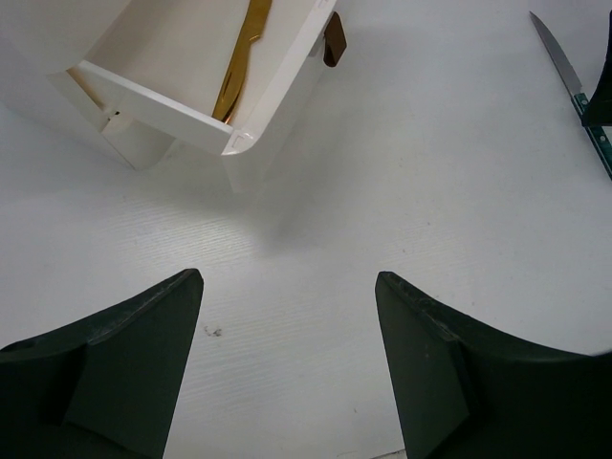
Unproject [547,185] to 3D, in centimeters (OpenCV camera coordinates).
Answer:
(25.7, -5.2, 38.7)

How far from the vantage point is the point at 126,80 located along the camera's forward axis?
0.776 feet

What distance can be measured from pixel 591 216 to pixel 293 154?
31.4 cm

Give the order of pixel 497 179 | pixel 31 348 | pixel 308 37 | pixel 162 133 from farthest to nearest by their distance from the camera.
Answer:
1. pixel 497 179
2. pixel 162 133
3. pixel 308 37
4. pixel 31 348

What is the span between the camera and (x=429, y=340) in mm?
88

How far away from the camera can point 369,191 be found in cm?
38.1

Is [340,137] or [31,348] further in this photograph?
[340,137]

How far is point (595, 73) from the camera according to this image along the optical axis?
42.0 cm

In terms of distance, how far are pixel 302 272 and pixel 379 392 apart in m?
0.129

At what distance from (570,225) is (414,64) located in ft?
0.780

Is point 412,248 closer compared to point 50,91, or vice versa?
point 50,91

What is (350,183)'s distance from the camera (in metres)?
0.383

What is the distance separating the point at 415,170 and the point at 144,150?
0.884 feet

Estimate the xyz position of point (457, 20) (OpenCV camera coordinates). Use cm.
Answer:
(18.2, -25.2, 43.4)

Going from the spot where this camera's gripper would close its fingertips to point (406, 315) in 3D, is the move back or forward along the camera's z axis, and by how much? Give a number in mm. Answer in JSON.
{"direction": "back", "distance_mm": 42}

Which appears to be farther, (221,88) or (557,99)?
(557,99)

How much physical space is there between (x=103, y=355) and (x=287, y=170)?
0.321 m

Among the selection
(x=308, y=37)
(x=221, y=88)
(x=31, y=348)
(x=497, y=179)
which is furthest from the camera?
(x=497, y=179)

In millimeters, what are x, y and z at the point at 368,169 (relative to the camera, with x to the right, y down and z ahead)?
(68, -68, 386)

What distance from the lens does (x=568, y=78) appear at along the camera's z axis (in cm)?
41.6

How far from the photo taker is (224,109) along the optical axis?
298 millimetres

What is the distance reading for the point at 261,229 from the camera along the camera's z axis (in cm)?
36.8

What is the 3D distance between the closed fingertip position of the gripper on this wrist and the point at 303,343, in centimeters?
21.2

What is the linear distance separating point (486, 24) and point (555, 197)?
0.718ft

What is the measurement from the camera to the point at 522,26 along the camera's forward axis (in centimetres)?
43.4

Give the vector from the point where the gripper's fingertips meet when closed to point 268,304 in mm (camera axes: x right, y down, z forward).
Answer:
(-27, 48, 202)

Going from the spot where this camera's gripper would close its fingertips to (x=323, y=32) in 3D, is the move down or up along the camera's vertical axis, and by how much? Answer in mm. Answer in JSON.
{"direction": "up", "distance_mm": 163}
